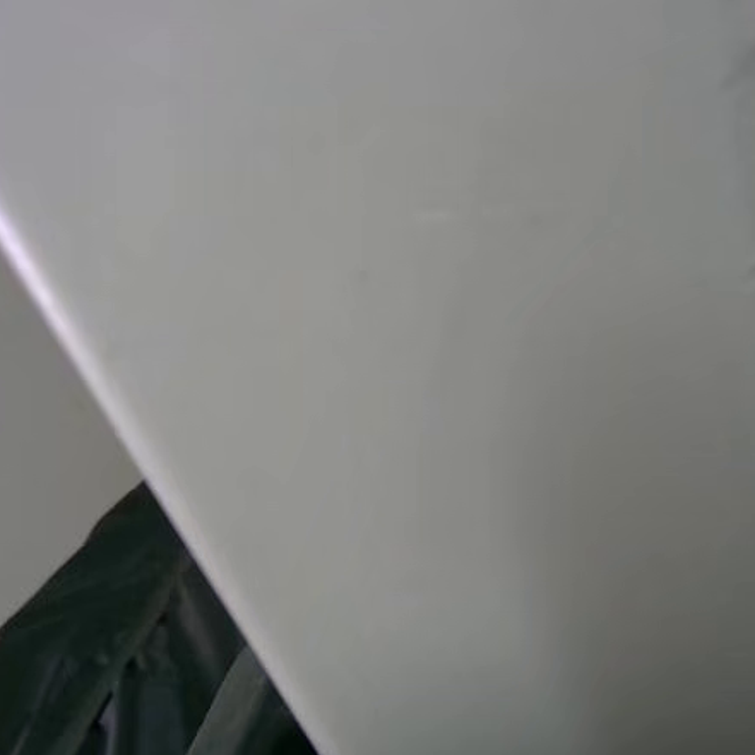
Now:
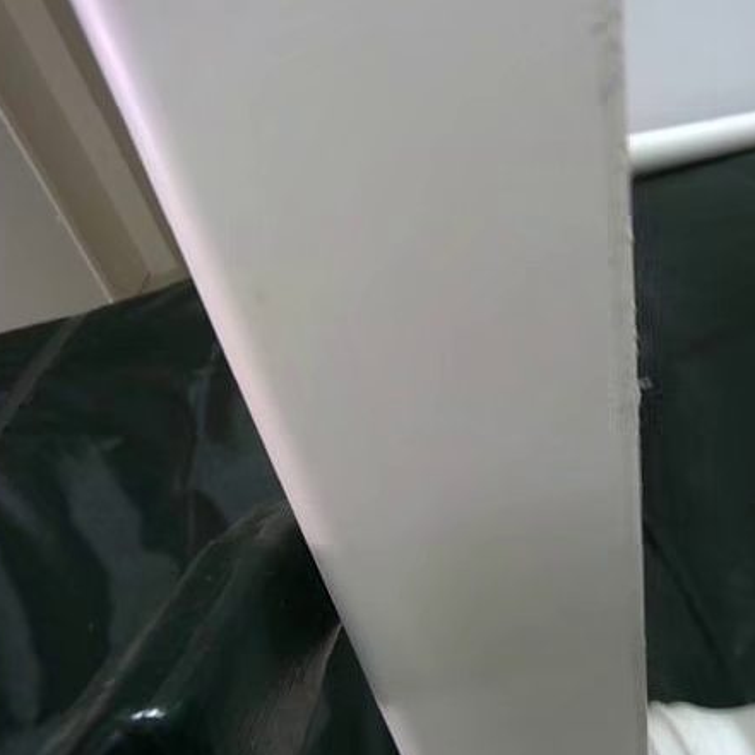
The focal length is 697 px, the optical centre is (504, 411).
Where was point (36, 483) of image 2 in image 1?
hidden
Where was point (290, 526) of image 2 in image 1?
on the gripper
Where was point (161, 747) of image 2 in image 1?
on the gripper
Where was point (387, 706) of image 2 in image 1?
out of view
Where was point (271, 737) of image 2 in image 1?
on the gripper
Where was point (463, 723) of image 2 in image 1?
out of view
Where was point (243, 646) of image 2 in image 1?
on the gripper
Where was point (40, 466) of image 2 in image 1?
hidden
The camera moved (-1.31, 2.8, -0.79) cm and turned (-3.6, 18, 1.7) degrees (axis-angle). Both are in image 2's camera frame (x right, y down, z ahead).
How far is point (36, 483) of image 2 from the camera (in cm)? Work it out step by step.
Match in image 1: hidden, so can't triangulate
Depth by eye ~ 34.5 cm
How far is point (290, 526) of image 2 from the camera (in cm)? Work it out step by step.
Match in image 1: it moves with the camera, so can't triangulate
Depth by eye ~ 7.6 cm
